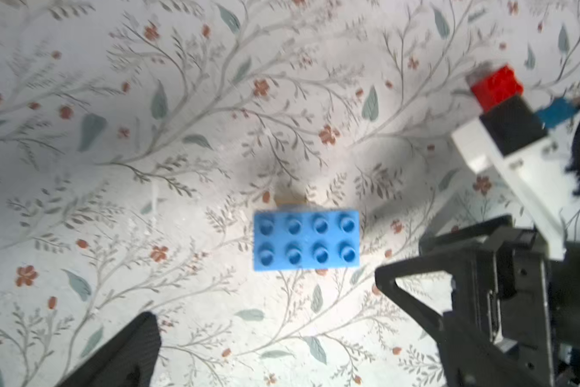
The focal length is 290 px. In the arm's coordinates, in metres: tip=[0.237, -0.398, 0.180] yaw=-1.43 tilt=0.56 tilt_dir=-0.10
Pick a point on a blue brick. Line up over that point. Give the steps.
Blue brick: at (297, 239)
Going straight down, the gripper lands at: (278, 264)
Gap right in the image ≈ 0.012 m
Gap up in the image ≈ 0.013 m
Image right, in the arm's axes = (cos(yaw), sin(yaw)) = (cos(-1.43), sin(-1.43)) = (0.140, -0.990)
Image up, in the arm's axes = (-sin(yaw), cos(yaw)) = (0.990, 0.140)
Move = gap right × image right + gap up × image up = 0.012 × (0.140, -0.990) + 0.013 × (0.990, 0.140) = (0.015, -0.010) m
Goal = tip + move = (0.237, -0.398) + (0.015, -0.010) = (0.252, -0.408) m
Length of the move = √(0.015² + (-0.010)²) = 0.018 m
Lined up before the move (within 0.02 m)? 0.018 < 0.02, so yes
